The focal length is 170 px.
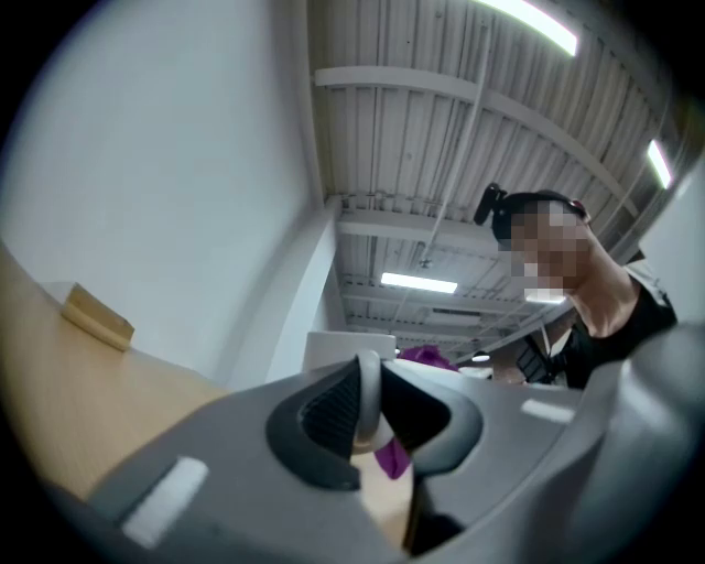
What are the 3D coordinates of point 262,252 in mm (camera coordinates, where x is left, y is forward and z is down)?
(667, 1017, -181)

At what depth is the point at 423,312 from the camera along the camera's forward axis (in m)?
3.892

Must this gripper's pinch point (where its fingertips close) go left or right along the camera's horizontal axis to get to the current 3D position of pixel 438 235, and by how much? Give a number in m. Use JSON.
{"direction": "right", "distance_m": 0.920}

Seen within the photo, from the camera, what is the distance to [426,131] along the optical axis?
3.989ft

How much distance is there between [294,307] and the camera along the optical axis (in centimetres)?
109.7

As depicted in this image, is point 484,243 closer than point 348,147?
No

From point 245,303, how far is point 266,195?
0.705m

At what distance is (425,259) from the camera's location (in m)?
1.985

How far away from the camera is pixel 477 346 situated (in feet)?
14.024

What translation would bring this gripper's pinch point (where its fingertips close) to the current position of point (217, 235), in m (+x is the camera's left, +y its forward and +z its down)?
(0.704, 0.531, -0.268)

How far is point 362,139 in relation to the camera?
4.513 feet

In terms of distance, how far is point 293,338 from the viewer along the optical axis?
3.651 ft

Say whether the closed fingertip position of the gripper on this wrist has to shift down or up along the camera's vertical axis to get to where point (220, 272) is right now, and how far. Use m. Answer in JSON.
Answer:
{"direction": "up", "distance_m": 0.088}

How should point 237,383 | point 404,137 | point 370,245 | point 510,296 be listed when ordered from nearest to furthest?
1. point 237,383
2. point 404,137
3. point 370,245
4. point 510,296

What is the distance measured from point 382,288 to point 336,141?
2709 millimetres

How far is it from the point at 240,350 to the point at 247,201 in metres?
0.899

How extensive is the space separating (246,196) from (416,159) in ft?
5.292

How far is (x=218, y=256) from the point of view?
666 millimetres

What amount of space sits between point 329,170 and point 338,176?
0.425ft

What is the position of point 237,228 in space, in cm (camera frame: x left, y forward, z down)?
(67.7, 76.2, -27.8)

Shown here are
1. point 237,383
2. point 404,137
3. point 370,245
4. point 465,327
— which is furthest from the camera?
point 465,327

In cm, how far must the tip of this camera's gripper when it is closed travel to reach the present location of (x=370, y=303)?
396.6

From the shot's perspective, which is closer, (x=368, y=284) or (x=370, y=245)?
(x=370, y=245)

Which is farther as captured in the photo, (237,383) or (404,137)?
(404,137)

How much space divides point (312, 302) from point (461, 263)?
2.429 meters

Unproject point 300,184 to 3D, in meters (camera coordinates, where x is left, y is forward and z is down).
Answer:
(0.551, 1.323, -0.855)

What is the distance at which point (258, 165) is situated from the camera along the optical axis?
78.9cm
